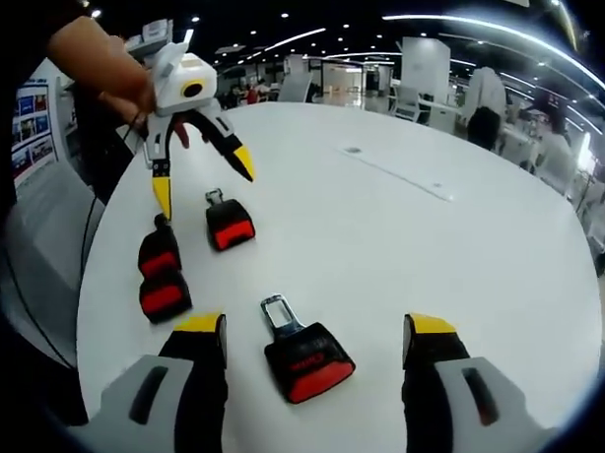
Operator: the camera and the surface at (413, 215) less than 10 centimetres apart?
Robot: No.
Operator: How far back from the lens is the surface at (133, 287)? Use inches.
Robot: Depth: 7.1 inches.
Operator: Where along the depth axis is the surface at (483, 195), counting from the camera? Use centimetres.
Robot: Roughly 30.7 centimetres from the viewpoint.
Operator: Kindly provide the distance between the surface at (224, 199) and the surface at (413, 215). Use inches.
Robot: Approximately 11.5 inches.
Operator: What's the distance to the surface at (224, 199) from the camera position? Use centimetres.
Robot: 32.2 centimetres, roughly.
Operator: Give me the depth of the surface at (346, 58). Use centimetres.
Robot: Estimated at 461.6 centimetres.
